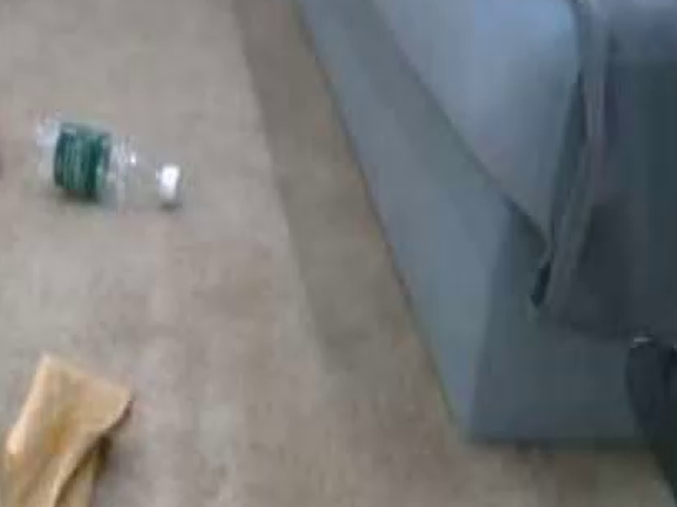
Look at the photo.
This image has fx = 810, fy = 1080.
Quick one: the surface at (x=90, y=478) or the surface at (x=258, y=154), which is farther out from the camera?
The surface at (x=258, y=154).
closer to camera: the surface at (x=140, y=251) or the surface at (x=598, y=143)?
The surface at (x=598, y=143).
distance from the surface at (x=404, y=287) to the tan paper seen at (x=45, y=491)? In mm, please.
447 millimetres.
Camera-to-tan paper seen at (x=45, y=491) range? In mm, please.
552 millimetres.
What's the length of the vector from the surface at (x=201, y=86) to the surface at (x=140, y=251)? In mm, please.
408 millimetres.
